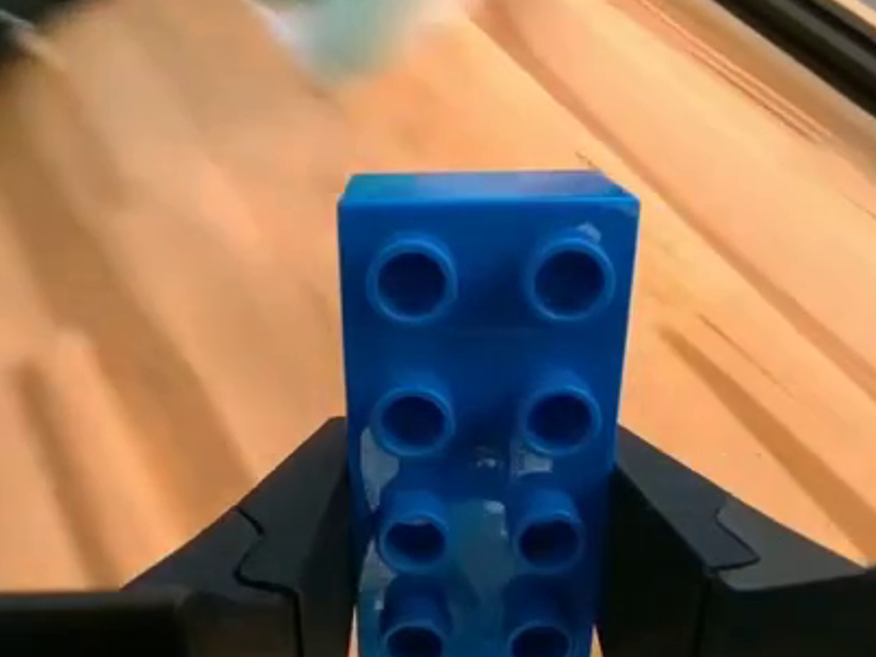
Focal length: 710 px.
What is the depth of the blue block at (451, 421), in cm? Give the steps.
Actual size ≈ 3.2 cm
Edges: (350, 421), (616, 421)
Size in the image = 616 − 350 = 266 px
Distance = focal length × actual size ÷ size in the image = 710 × 3.2 ÷ 266 = 8.5 cm
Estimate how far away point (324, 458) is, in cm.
9.0
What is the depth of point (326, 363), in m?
0.329
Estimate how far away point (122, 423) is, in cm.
34.0
